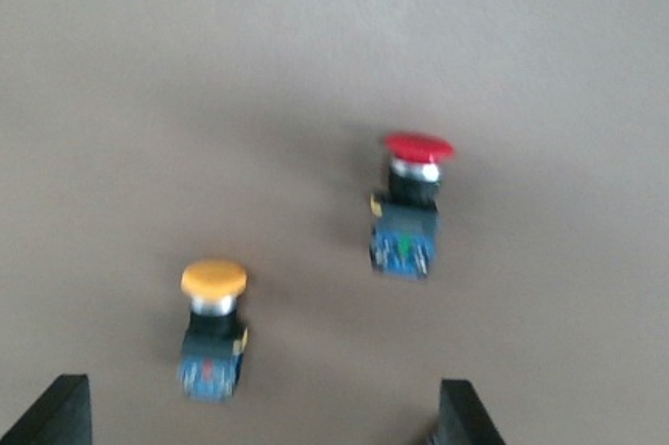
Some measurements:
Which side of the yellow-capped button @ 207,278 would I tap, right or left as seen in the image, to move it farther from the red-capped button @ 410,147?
right
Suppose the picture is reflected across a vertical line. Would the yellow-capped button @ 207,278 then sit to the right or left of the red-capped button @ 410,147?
right
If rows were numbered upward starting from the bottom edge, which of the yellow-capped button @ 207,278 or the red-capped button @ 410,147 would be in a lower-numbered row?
the yellow-capped button
